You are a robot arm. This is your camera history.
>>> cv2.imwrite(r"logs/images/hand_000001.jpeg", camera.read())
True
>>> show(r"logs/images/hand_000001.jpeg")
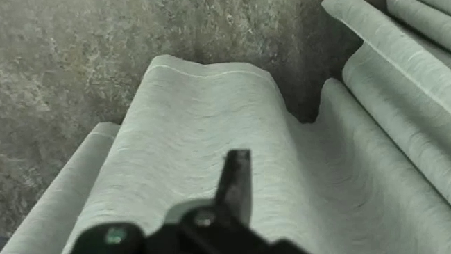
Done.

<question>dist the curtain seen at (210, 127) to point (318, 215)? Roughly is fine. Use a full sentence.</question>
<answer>The straight-line distance between the curtain seen at (210, 127) and point (318, 215) is 0.3 metres.</answer>
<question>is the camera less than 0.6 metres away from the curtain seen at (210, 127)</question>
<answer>nope</answer>
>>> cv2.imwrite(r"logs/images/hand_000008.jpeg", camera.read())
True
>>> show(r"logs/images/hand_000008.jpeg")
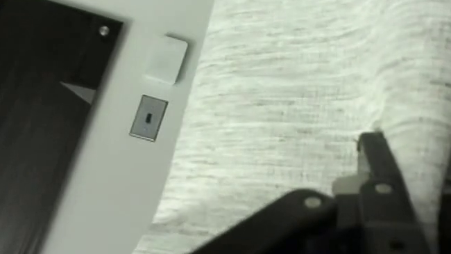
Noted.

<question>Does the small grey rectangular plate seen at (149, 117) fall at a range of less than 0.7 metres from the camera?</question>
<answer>nope</answer>
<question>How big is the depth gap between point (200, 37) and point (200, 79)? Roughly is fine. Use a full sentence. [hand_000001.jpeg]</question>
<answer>How much farther point (200, 37) is than point (200, 79) from the camera: 0.3 metres.</answer>
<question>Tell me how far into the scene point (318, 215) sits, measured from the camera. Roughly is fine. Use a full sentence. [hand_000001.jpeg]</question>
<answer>Point (318, 215) appears at a camera distance of 0.8 metres.</answer>
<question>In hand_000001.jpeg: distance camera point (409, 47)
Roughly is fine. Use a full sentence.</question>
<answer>The distance between the lens and point (409, 47) is 0.8 metres.</answer>
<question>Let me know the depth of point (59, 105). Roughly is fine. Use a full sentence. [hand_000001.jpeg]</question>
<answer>Along the camera's viewing axis, point (59, 105) is 1.5 metres out.</answer>
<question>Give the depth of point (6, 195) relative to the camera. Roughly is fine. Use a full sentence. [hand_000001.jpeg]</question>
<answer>The z-distance from the camera to point (6, 195) is 1.6 metres.</answer>
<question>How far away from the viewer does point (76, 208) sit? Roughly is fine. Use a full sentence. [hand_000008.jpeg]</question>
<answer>The distance between the lens and point (76, 208) is 1.4 metres.</answer>
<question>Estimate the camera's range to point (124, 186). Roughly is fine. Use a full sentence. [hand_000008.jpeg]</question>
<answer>The distance between the lens and point (124, 186) is 1.4 metres.</answer>
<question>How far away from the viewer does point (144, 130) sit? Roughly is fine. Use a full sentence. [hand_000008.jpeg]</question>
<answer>The depth of point (144, 130) is 1.4 metres.</answer>
